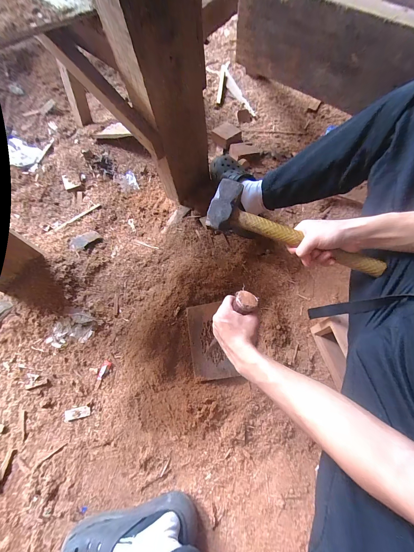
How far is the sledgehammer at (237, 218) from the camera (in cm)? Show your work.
Opposite edges: (207, 212), (386, 265)
Physical span parallel to the image plane ≈ 31.7 cm
Span in pixels = sqrt((386 - 207)^2 + (265 - 212)^2) = 187 px
Focal length ≈ 240 px
Distance from the camera = focal length * physical span / span in pixels = 240 * 31.7 / 187 = 40.7 cm
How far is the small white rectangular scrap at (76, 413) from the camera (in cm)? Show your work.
Opposite edges: (64, 416), (90, 410)
Physical span parallel to the image plane ≈ 6.7 cm
Span in pixels = sqrt((90 - 64)^2 + (416 - 410)^2) = 27 px
Distance from the camera = focal length * physical span / span in pixels = 240 * 6.7 / 27 = 59.6 cm
